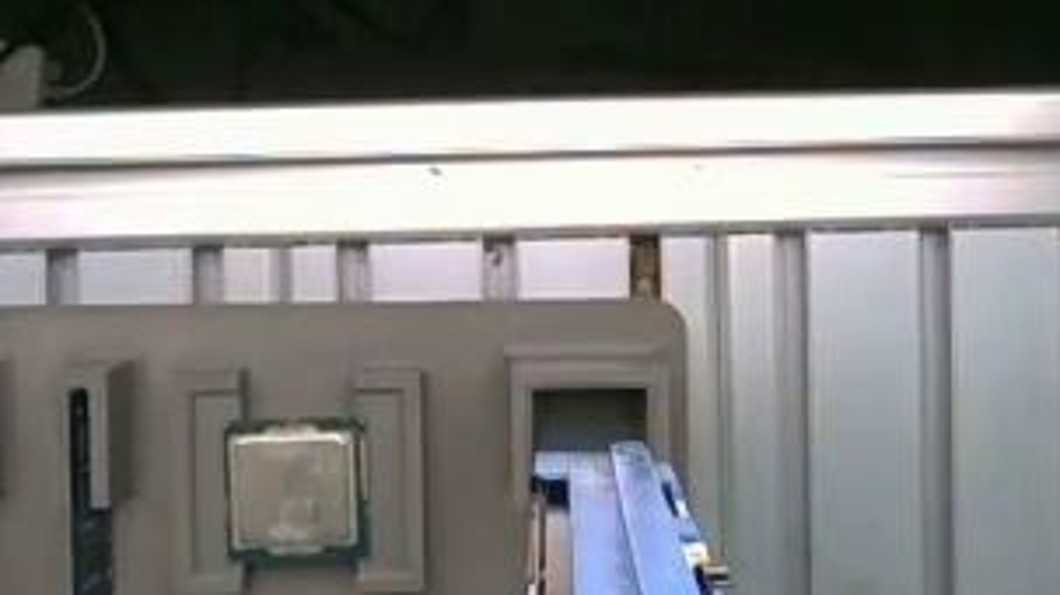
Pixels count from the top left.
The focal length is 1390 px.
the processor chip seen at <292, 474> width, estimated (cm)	3.5
